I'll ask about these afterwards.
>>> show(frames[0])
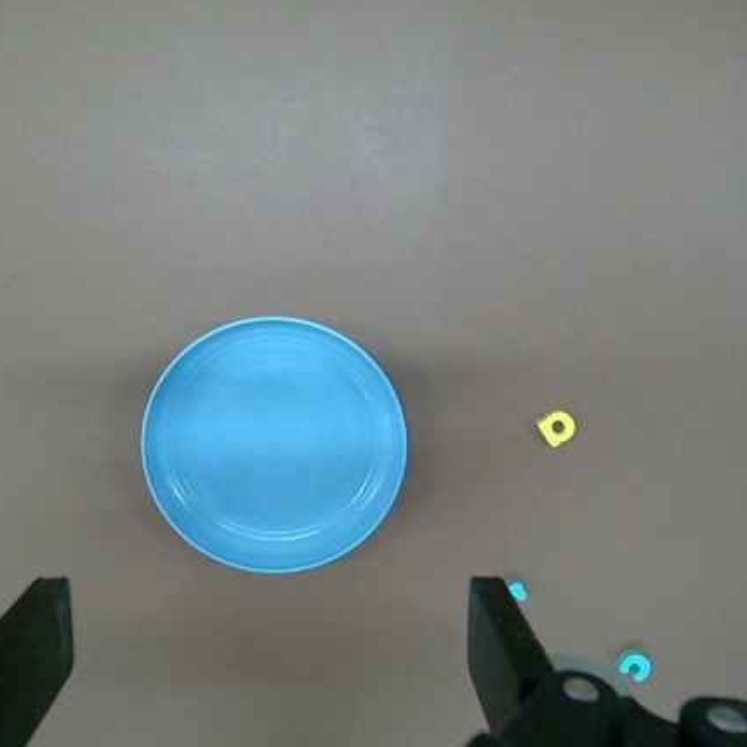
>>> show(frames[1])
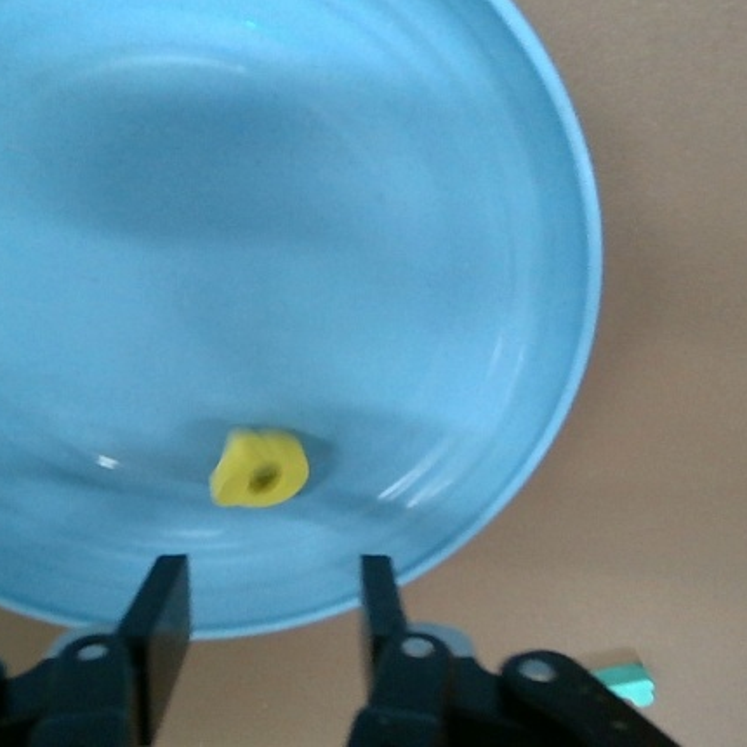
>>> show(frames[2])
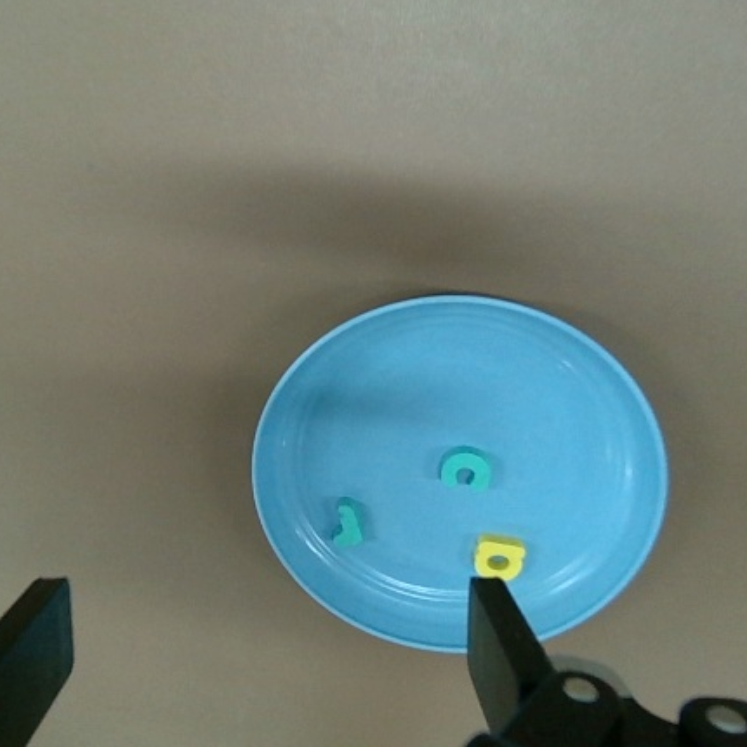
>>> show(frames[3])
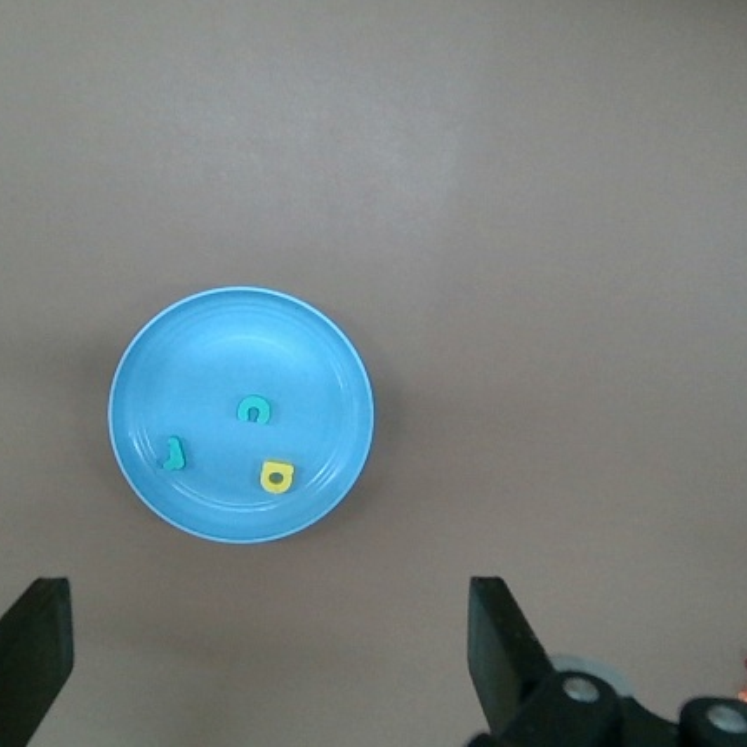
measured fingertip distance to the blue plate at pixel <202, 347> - 0.366 metres
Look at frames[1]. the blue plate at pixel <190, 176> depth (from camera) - 0.162 metres
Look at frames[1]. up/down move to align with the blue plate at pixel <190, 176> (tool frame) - up by 0.101 metres
